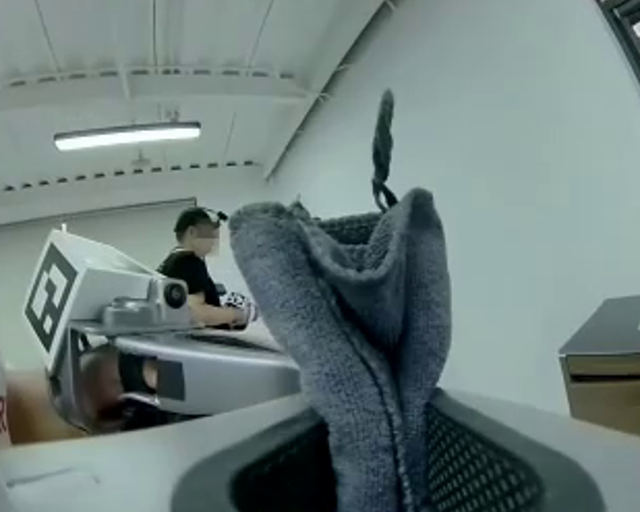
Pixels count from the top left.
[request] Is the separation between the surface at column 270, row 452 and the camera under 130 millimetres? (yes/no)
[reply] yes
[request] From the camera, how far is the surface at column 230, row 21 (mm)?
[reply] approximately 1914 millimetres
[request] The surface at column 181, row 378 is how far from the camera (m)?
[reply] approximately 0.145 metres
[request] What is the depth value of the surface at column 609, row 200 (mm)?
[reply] approximately 841 millimetres
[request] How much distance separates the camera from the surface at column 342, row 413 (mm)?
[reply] approximately 78 millimetres
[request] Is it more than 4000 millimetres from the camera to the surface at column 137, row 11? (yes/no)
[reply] no
